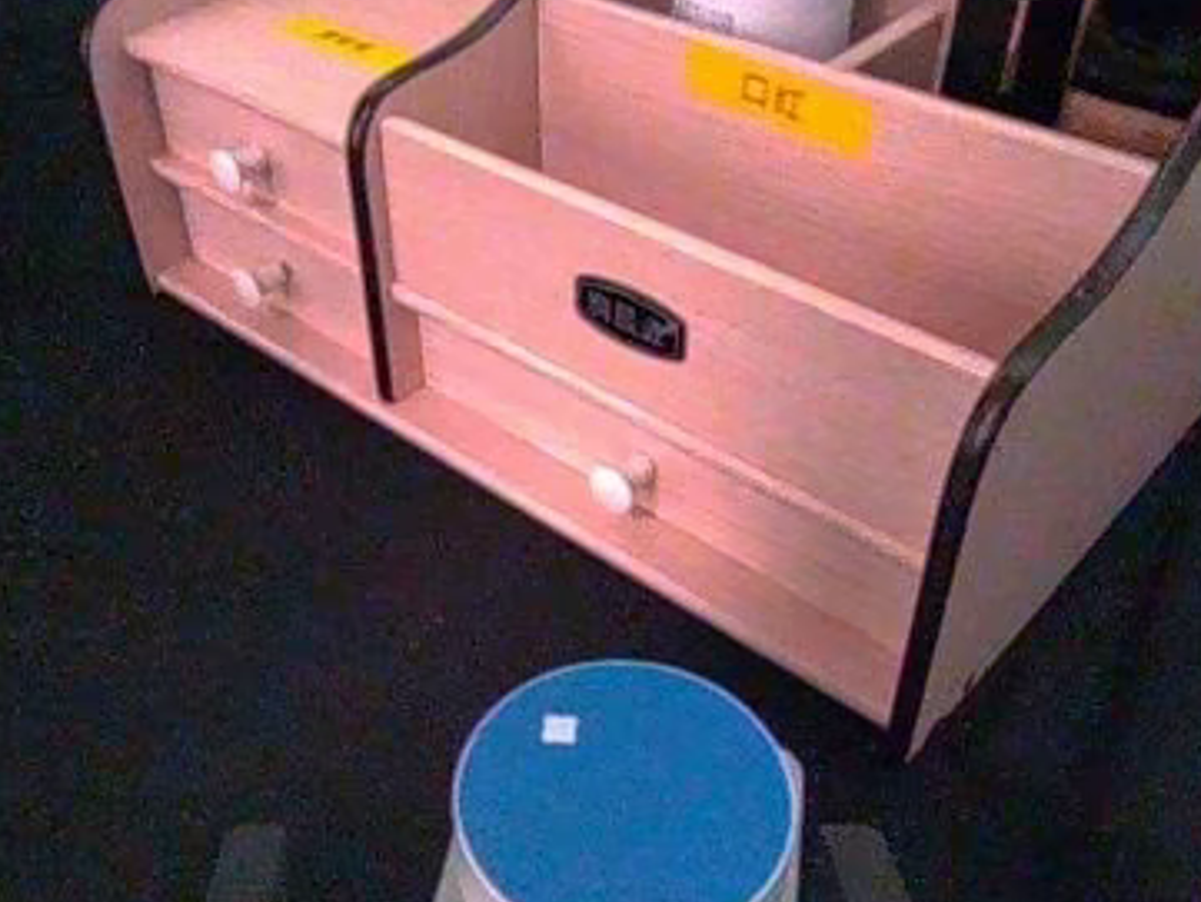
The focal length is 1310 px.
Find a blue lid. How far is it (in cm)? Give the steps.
Position in the image: (620, 793)
Endpoints: (457, 803), (796, 803)
Size in the image = 796 − 457 = 339 px
Actual size ≈ 5.2 cm
Distance from the camera = focal length × actual size ÷ size in the image = 1310 × 5.2 ÷ 339 = 20.1 cm
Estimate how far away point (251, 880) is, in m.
0.148
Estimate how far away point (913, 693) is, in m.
0.257
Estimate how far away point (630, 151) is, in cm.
33.7
